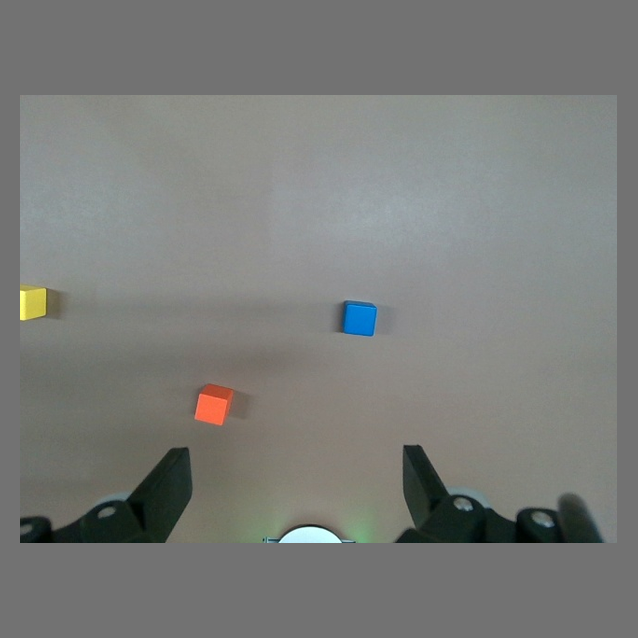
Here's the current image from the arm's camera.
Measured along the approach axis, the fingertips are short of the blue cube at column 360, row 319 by 433 mm.
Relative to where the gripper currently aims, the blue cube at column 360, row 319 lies 79 mm to the right and 11 mm up.
